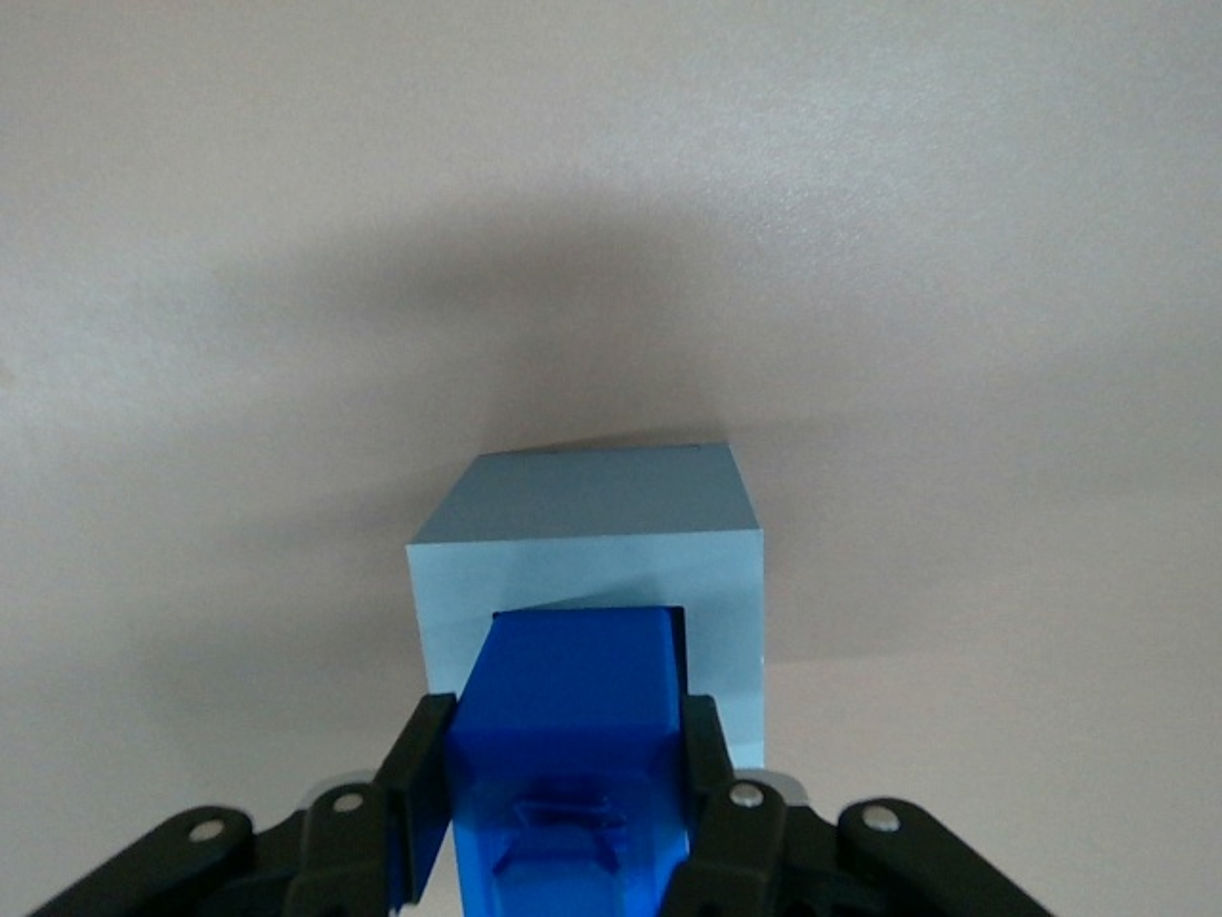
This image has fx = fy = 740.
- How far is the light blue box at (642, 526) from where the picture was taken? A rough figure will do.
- about 7 inches
